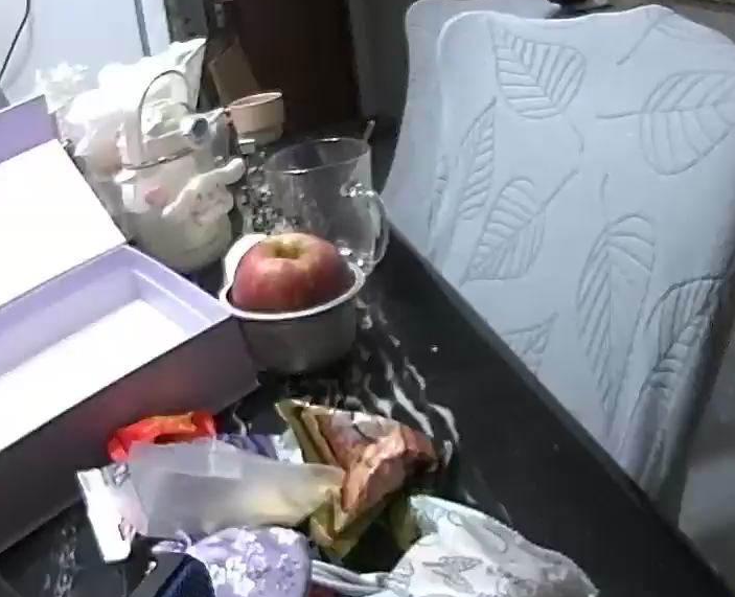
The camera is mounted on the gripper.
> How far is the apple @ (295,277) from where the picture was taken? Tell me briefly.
Approximately 395 millimetres.
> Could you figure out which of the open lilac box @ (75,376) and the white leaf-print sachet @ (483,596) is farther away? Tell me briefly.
the open lilac box
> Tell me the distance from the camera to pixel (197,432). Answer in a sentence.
It's roughly 361 millimetres from the lens.
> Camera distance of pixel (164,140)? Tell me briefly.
Close to 554 millimetres.
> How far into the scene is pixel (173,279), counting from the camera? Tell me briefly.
490 millimetres, roughly.
